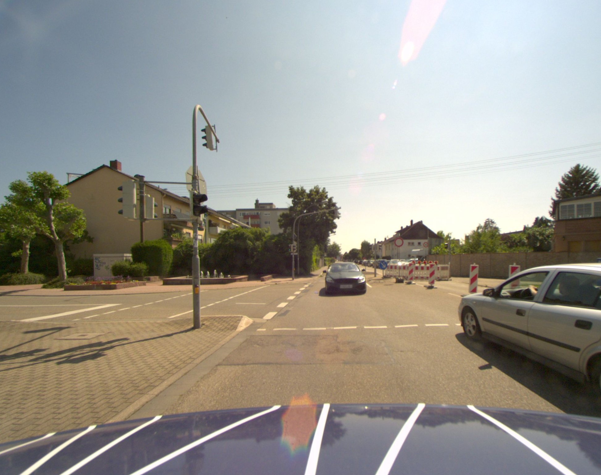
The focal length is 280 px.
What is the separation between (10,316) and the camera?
1066cm

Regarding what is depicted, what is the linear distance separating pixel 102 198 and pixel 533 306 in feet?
128

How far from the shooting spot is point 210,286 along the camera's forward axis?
784 inches

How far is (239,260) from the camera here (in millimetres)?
30799

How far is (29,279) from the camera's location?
25.4 meters

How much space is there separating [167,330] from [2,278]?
27.7 metres

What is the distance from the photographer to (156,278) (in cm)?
2708

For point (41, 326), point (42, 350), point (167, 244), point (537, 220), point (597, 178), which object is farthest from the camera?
point (537, 220)

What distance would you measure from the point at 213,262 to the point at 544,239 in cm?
4295

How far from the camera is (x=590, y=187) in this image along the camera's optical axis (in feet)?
126

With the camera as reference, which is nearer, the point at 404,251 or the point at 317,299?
the point at 317,299

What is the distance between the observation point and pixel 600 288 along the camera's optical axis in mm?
2488

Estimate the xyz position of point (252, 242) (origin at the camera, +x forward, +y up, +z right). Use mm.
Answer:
(28975, -646, -4731)

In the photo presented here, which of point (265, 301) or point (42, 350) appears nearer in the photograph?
point (42, 350)

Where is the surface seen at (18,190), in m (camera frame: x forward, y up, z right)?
(25.85, 3.64, -22.88)

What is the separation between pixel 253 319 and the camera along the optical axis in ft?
27.5

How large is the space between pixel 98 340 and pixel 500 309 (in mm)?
8048

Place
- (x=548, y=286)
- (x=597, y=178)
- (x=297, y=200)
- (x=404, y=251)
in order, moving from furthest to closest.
(x=404, y=251)
(x=597, y=178)
(x=297, y=200)
(x=548, y=286)

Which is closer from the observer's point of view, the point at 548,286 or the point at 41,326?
the point at 548,286

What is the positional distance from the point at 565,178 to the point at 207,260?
54.7 metres

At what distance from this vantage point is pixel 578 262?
693 inches

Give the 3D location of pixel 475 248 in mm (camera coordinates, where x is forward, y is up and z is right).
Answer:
(30369, -1203, 20152)

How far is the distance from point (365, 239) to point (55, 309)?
66892mm
